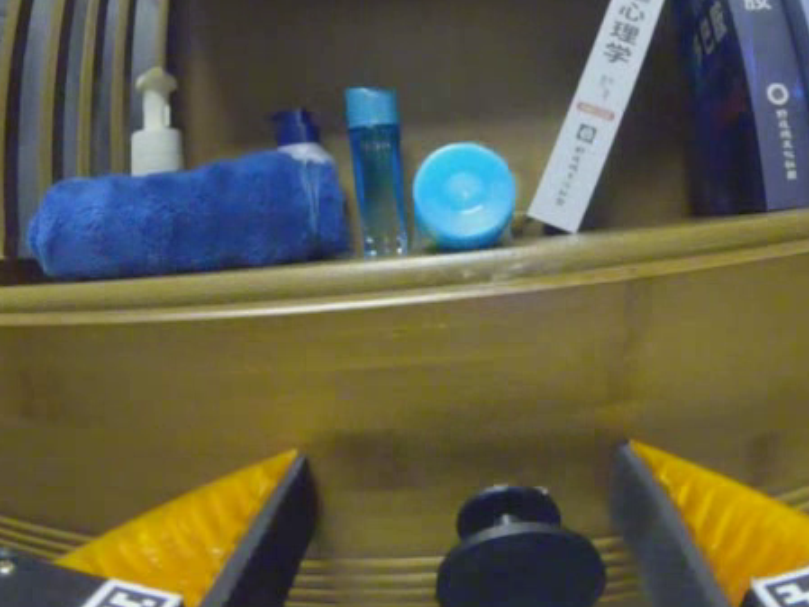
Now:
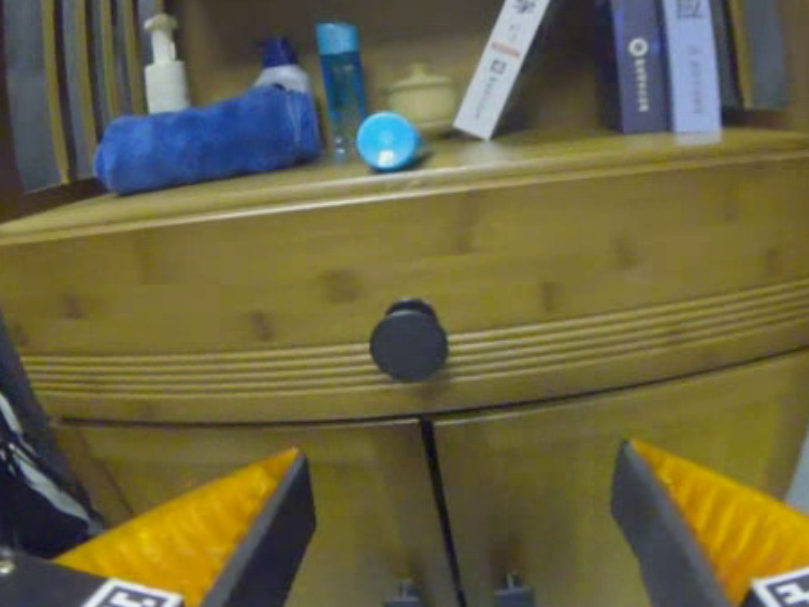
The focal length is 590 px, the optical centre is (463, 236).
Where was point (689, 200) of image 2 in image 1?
out of view
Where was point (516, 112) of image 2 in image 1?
[601, 202]
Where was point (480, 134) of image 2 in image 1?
[564, 225]
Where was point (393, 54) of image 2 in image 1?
[440, 134]
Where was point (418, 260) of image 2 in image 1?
[525, 408]
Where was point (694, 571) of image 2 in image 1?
on the gripper
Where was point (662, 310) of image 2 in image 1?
out of view
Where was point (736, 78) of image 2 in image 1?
out of view
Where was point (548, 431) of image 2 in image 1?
out of view
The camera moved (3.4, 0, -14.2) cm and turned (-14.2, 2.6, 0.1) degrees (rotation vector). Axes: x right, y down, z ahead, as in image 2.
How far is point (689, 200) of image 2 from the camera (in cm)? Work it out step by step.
Match in image 1: out of view, so can't triangulate
Estimated depth ≈ 31.1 cm
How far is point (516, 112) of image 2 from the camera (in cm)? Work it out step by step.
Match in image 1: (601, 202)
Lens distortion: too large to triangulate
Estimated depth ≈ 64.5 cm
